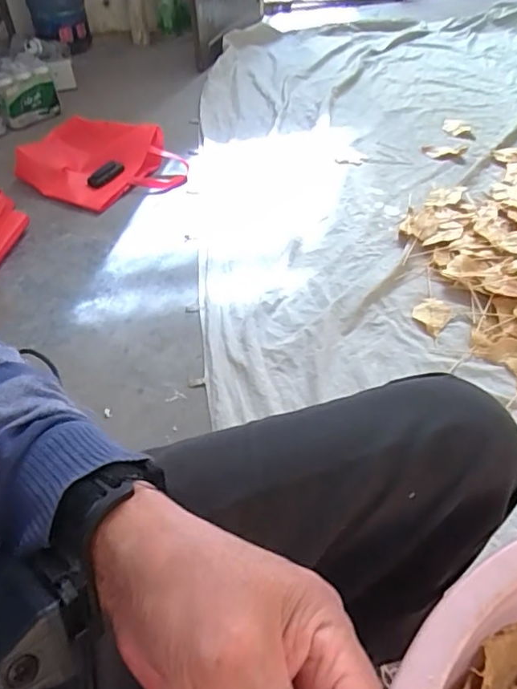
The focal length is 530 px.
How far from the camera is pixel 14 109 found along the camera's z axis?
1486 mm

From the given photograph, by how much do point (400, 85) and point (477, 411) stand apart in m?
1.642

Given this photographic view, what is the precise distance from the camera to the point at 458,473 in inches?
14.24

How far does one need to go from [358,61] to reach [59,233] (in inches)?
48.50

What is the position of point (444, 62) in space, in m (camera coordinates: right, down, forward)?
(0.635, -0.967, 1.804)

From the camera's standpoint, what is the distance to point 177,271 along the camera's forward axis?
1163 mm

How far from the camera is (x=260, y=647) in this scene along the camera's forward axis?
0.614ft

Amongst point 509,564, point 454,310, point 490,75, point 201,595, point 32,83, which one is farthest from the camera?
point 490,75

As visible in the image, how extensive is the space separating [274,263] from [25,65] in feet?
3.173

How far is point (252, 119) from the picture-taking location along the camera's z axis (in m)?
1.583

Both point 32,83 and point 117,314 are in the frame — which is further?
point 32,83

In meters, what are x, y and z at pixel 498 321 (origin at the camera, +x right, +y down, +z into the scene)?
(0.440, -0.045, 0.997)

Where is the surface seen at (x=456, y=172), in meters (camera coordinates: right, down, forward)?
(0.505, -0.441, 1.362)

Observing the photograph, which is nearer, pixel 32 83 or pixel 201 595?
pixel 201 595

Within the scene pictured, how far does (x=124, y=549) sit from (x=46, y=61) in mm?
1726

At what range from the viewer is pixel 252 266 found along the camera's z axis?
1.155 meters

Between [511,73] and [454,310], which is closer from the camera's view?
[454,310]

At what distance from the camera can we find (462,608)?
314 millimetres

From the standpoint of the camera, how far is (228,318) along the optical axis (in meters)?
1.071

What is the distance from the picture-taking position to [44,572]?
23.5 centimetres

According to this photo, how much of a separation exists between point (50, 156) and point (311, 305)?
2.651 feet

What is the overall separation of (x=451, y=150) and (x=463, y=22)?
3.028 feet

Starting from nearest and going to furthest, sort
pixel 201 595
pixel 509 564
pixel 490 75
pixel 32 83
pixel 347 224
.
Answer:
pixel 201 595 → pixel 509 564 → pixel 347 224 → pixel 32 83 → pixel 490 75
